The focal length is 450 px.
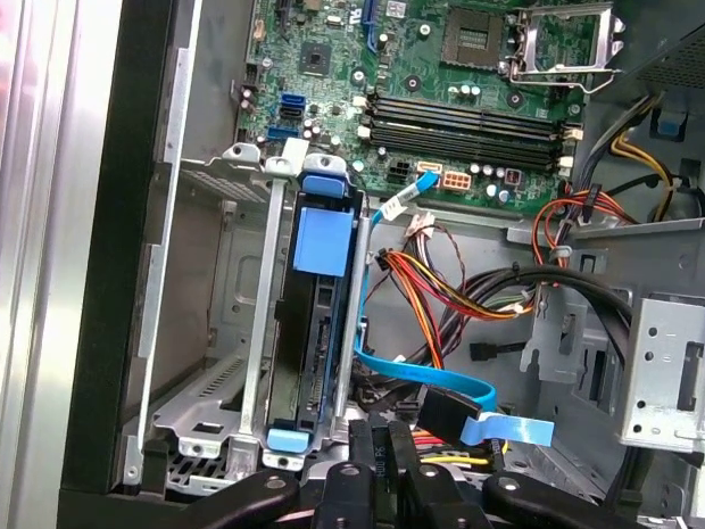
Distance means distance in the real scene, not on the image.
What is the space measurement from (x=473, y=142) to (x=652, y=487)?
0.23m

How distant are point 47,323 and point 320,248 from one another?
0.28 meters

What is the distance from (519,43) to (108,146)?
279mm

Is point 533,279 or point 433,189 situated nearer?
point 533,279

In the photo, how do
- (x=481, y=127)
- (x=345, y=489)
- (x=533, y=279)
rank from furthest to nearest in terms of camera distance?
(x=481, y=127) > (x=533, y=279) > (x=345, y=489)

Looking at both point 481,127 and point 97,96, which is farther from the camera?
point 97,96

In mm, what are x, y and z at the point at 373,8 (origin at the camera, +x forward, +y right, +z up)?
(311, 15, 177)

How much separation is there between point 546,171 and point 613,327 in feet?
0.43

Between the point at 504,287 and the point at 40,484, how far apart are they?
37.8 cm

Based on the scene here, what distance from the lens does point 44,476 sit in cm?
34.3

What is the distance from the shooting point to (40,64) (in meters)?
0.34

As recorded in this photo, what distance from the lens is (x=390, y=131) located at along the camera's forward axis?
0.32 metres

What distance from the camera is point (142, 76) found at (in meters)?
0.17

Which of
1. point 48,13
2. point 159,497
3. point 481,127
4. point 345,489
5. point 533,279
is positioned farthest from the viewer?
point 48,13

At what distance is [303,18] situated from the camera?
0.32 m

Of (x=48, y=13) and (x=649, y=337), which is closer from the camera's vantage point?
(x=649, y=337)

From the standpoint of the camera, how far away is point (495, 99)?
321 mm

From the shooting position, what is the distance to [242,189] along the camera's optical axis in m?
0.26

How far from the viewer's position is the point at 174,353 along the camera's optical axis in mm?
250

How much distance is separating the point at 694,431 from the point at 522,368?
0.11m

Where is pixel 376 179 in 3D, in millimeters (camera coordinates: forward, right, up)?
(320, 17, 61)

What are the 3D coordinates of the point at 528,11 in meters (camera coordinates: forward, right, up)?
(0.315, 0.124, 0.178)

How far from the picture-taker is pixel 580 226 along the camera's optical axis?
0.991 feet
